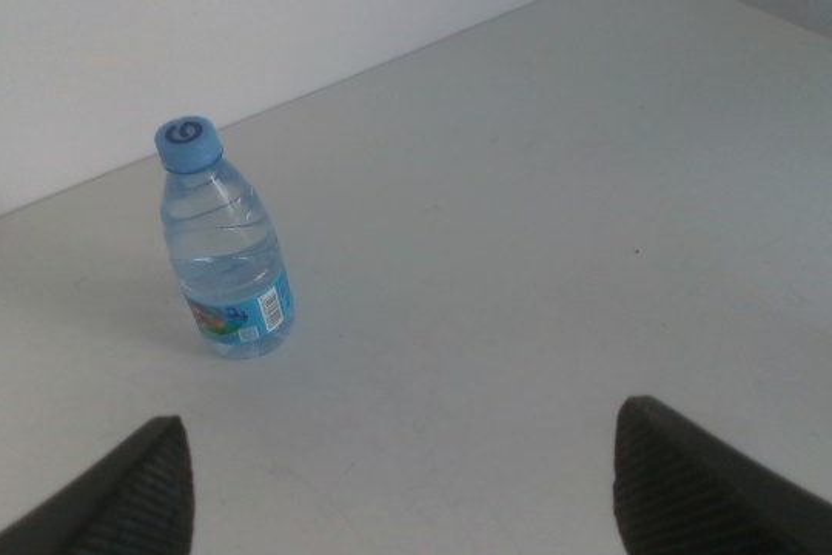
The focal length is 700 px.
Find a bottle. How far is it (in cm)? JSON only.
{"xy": [222, 241], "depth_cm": 39.8}
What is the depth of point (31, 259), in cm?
55.7
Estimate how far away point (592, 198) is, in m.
0.552
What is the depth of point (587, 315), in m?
0.473
